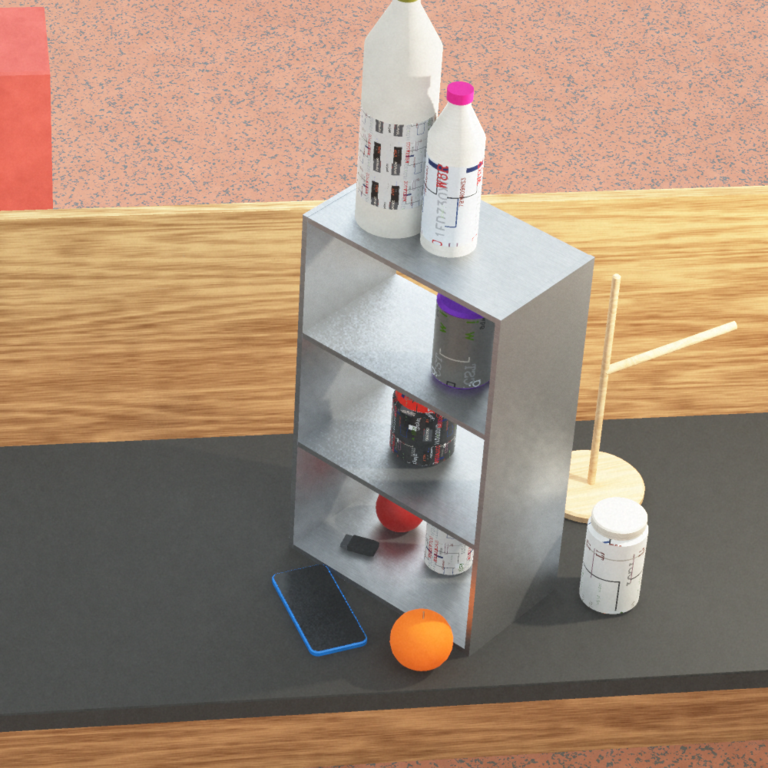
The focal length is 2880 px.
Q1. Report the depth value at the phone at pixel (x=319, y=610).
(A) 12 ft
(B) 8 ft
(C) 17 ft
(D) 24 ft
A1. A

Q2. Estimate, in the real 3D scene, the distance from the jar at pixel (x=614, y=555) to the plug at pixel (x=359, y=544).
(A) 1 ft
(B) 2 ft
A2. A

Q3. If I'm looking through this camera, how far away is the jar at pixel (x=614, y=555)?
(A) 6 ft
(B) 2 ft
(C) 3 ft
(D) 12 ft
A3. D

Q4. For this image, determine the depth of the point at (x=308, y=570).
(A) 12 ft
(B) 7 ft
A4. A

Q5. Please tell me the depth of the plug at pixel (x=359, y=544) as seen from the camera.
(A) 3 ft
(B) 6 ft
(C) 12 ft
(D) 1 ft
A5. C

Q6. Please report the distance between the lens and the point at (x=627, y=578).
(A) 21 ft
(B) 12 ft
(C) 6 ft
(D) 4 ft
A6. B

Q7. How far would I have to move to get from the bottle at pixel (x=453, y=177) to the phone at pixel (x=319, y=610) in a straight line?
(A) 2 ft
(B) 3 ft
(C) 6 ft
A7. A

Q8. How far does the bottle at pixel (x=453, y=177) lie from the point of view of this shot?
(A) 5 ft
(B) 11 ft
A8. B

